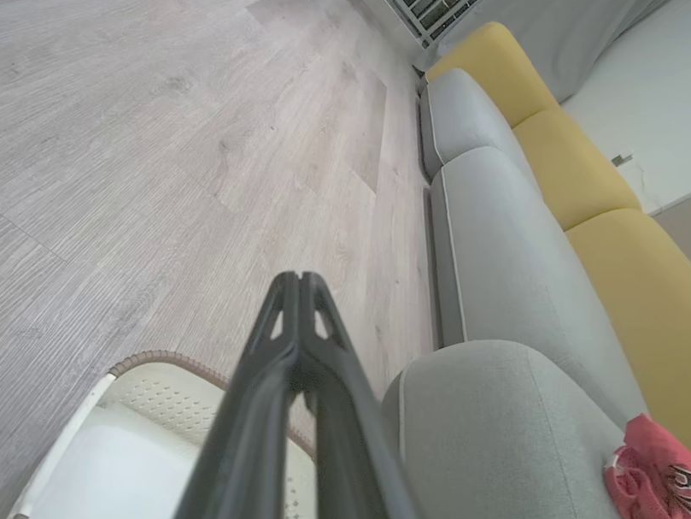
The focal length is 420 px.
Between point x=159, y=1 and point x=376, y=207, the one that comes first in depth is point x=159, y=1.
The Euclidean distance from point x=159, y=1 to point x=531, y=156 measures 2.21 m.
Relative to the camera, point x=670, y=27 sits at a depth of 3.00 m.
From the viewpoint, point x=531, y=156 is farther than point x=55, y=250 by approximately 2.02 m.
Point x=667, y=254 is at a depth of 1.62 m.
Taking depth into account, point x=376, y=207 and point x=667, y=254 are 1.13 m apart.
